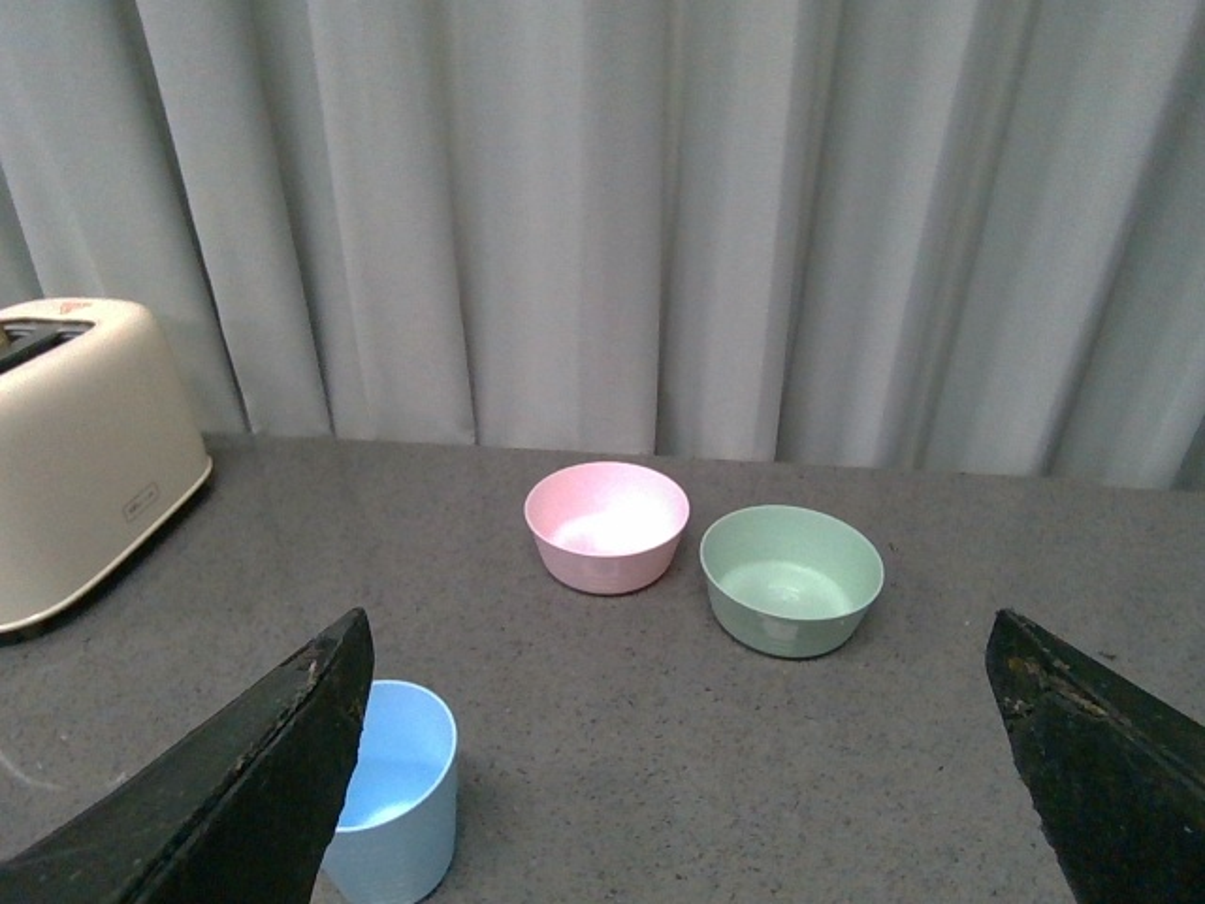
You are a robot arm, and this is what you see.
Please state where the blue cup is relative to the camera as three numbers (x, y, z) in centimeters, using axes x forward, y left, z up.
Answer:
(30.3, 8.7, -15.8)
